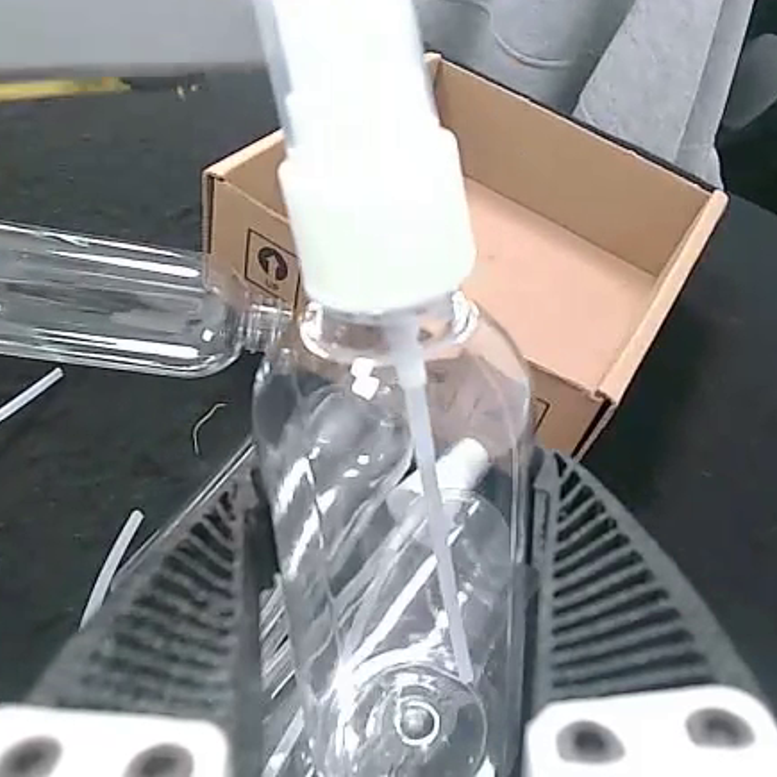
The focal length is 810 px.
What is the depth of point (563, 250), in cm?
37.6
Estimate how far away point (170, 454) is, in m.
0.25
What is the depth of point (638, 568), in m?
0.10
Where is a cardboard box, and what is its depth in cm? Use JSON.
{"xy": [593, 233], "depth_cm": 38.3}
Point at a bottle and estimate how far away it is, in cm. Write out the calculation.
Pixel: (38, 293)
Endpoints: (88, 365), (106, 240)
Apparent size = sqrt((106 - 88)^2 + (365 - 240)^2) = 126 px
Physical size ≈ 4.1 cm
Depth = focal length * physical size / apparent size = 810 * 4.1 / 126 = 26.4 cm
